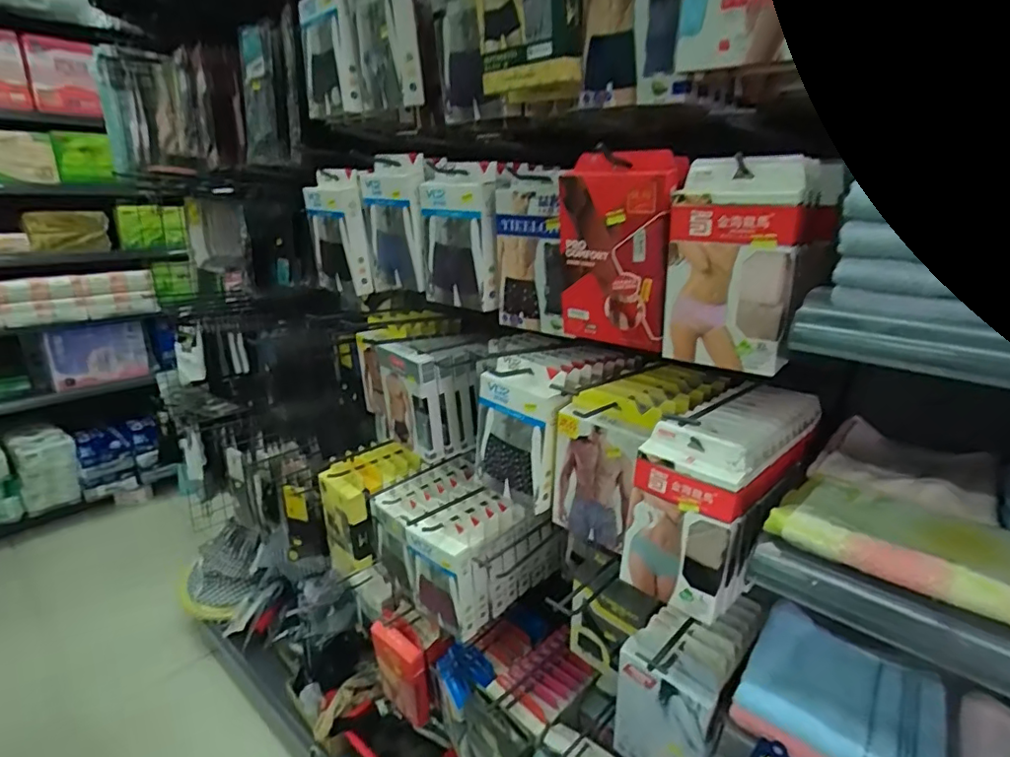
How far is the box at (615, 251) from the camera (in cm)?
61.2
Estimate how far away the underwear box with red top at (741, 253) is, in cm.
53.0
